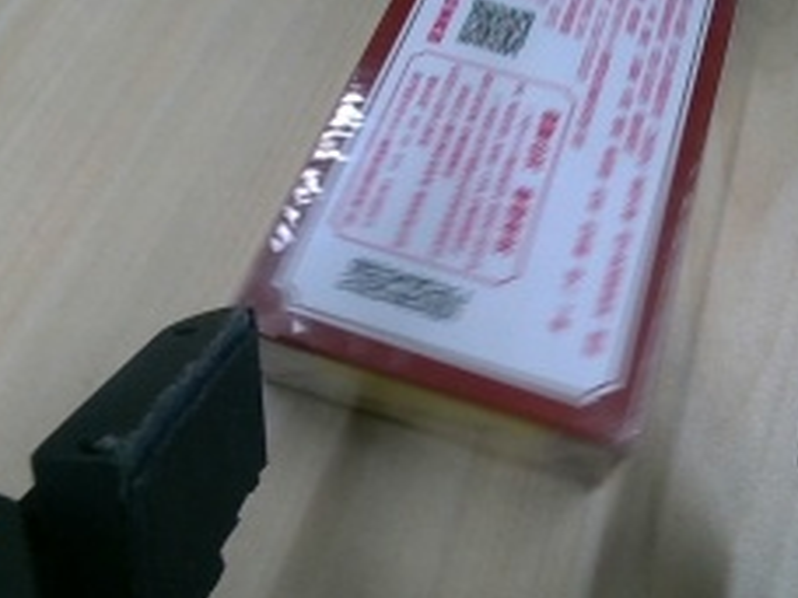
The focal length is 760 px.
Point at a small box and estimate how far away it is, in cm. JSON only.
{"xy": [460, 278], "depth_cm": 11.2}
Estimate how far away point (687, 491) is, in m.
0.12
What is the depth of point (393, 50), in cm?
12.9
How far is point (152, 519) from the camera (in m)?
0.07
